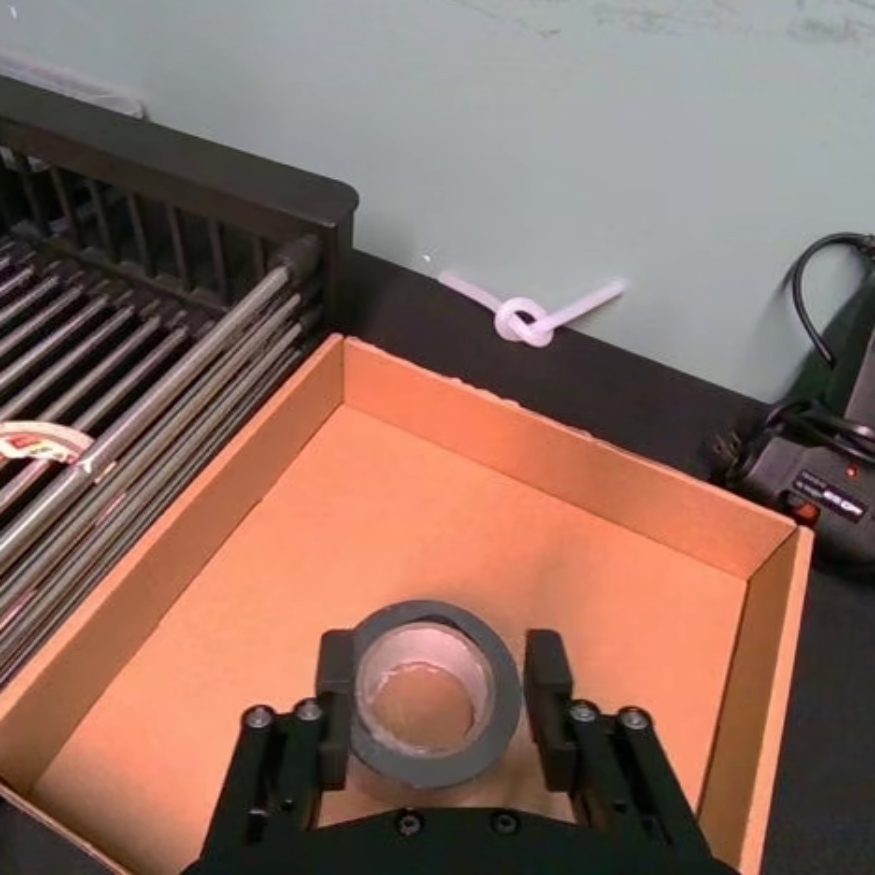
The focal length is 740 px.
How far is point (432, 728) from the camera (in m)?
0.244
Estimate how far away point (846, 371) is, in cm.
28.2
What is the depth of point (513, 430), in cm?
29.9
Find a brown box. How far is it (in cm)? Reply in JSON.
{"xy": [384, 483], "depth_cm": 31.2}
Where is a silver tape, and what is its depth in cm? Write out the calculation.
Pixel: (438, 636)
Opposite edges: (435, 788), (438, 603)
Size in the image = √((438 − 435)² + (788 − 603)²) = 185 px
Physical size ≈ 5.7 cm
Distance from the camera = focal length × physical size ÷ size in the image = 740 × 5.7 ÷ 185 = 22.8 cm
